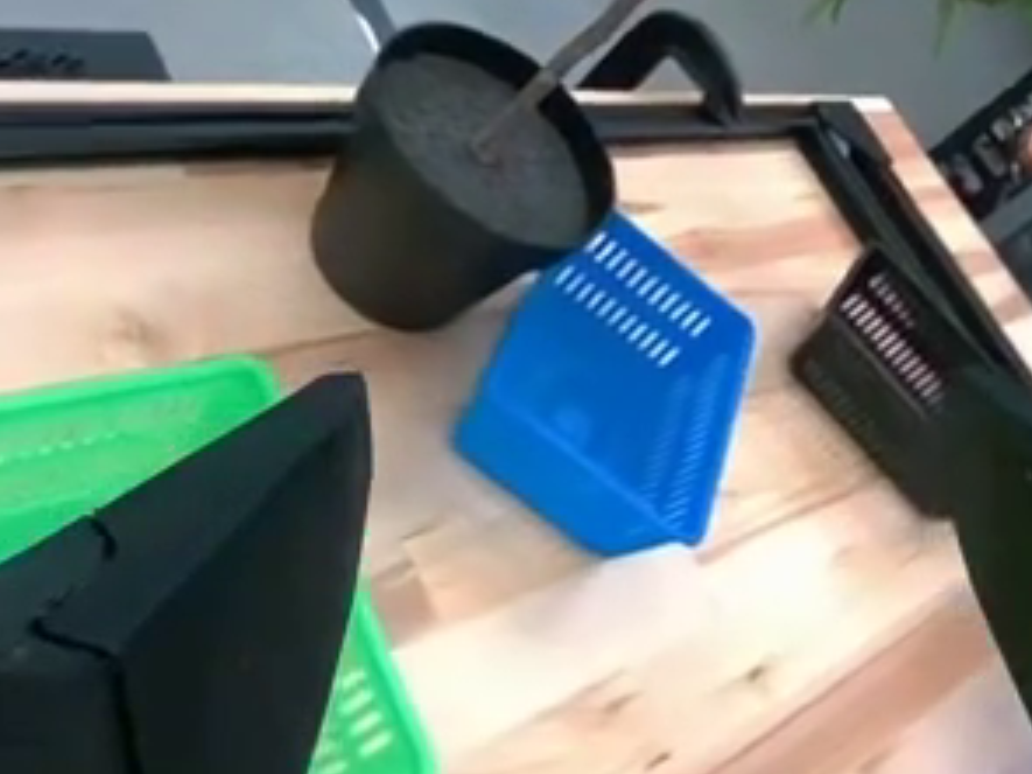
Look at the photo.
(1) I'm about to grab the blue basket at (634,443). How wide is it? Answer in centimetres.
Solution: It's about 13 centimetres across.
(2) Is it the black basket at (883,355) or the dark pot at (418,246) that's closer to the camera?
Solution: The dark pot is closest.
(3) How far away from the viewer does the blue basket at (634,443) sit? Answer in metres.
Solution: The camera is 0.57 metres from the blue basket at (634,443).
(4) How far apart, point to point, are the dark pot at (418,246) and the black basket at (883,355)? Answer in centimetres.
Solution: They're about 33 centimetres apart.
